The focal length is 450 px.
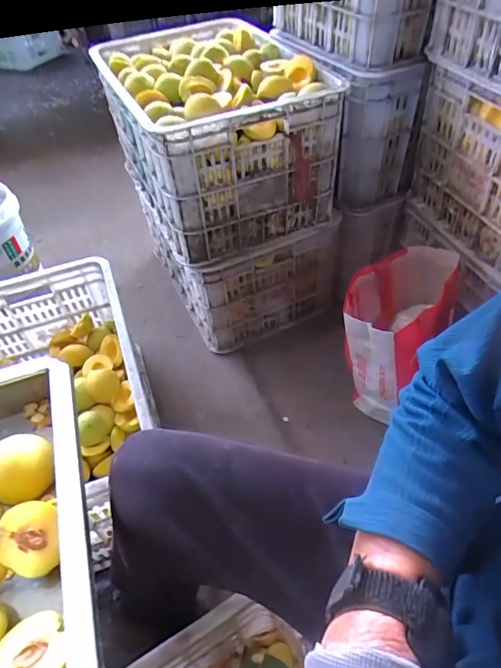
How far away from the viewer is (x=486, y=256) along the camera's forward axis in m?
0.803

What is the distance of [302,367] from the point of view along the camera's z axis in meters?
1.056

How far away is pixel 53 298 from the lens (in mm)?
972

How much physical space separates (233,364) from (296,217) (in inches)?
14.81

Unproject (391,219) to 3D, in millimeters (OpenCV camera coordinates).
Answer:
(334, -272, 1064)

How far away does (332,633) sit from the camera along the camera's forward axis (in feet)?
0.740

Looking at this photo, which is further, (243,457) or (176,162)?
(176,162)

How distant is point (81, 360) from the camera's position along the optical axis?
0.953 m

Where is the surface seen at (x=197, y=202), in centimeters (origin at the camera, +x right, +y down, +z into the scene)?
(-9.6, -23.6, 80.3)

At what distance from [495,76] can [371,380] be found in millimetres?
527

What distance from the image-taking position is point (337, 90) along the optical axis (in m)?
0.793

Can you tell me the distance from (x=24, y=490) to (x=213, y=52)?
0.880 metres

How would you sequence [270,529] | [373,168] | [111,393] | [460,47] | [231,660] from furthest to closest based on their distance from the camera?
1. [373,168]
2. [111,393]
3. [460,47]
4. [231,660]
5. [270,529]

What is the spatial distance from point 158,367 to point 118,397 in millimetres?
208

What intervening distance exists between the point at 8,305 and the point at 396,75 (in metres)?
0.891

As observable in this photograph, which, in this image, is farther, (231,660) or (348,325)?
(348,325)

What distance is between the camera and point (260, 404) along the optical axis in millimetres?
991

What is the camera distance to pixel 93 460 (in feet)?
2.806

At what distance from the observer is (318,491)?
1.288 ft

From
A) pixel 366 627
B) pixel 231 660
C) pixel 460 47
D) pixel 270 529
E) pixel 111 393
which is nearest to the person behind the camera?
pixel 366 627

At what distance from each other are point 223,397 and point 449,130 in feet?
2.240

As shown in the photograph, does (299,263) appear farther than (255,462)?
Yes

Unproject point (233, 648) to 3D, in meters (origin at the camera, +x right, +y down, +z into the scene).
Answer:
(-0.022, 0.396, 0.563)
